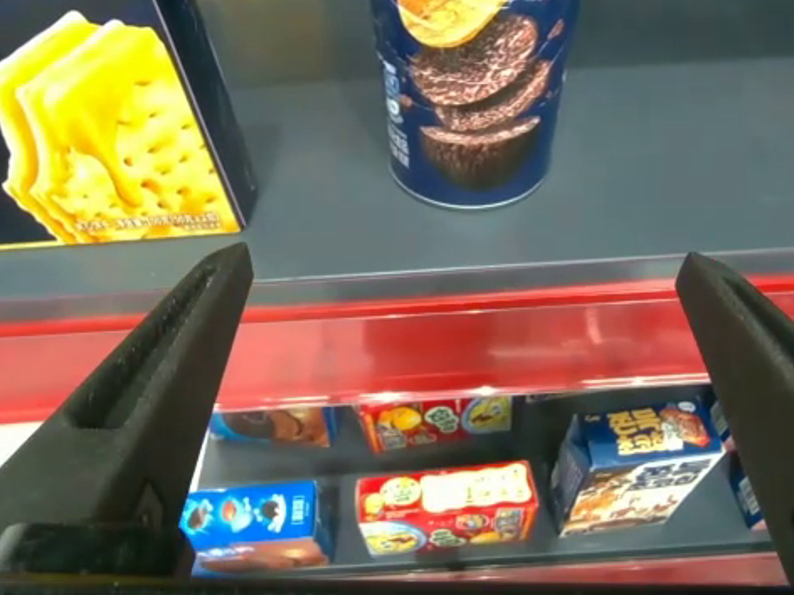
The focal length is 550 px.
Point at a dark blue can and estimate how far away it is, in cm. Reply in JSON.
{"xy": [470, 91], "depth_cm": 17.0}
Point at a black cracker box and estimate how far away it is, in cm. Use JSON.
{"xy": [51, 126], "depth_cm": 17.0}
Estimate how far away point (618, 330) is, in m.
0.192
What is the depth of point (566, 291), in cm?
19.3
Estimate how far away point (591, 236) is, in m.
0.202
